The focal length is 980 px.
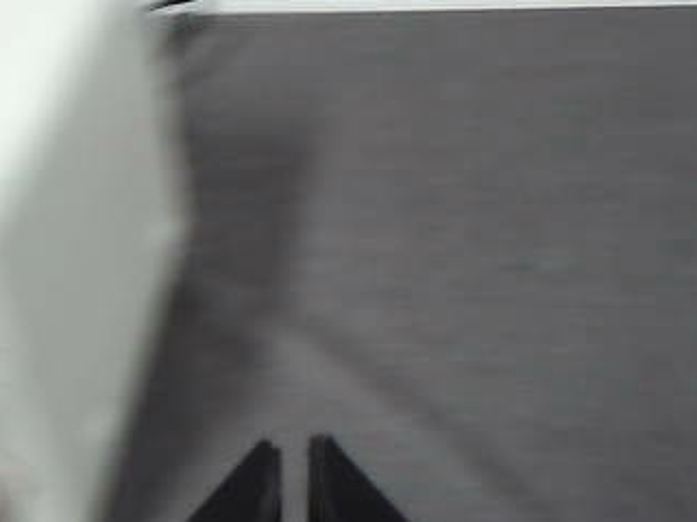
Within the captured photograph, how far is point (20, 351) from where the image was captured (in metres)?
0.309

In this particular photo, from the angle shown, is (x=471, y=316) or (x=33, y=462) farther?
(x=471, y=316)

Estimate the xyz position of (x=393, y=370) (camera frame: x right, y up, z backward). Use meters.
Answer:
(0.022, -0.056, -0.499)

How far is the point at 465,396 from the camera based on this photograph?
48.6 cm

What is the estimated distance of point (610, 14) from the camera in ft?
2.471

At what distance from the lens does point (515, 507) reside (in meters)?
0.440

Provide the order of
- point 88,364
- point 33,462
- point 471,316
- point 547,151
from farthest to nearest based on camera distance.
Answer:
point 547,151, point 471,316, point 88,364, point 33,462

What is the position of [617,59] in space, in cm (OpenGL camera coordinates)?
(18.9, 14.3, -70.4)

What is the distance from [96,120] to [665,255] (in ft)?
1.093

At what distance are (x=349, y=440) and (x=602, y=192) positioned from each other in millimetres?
236

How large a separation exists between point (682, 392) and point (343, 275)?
7.26 inches

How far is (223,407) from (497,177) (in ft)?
0.775

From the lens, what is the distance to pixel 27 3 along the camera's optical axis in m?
0.373

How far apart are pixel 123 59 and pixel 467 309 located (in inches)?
9.11

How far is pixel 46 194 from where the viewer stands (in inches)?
12.58

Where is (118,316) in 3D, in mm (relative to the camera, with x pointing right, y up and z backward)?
(-98, -24, -413)

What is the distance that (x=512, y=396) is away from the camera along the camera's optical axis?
19.13 inches

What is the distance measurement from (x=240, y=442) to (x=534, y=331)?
0.536 feet

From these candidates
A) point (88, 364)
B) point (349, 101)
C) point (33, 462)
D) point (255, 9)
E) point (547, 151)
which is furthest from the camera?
point (255, 9)

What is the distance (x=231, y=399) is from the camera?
1.599ft

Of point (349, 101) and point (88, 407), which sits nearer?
point (88, 407)

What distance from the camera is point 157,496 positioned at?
0.446m

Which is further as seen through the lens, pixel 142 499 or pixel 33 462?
pixel 142 499
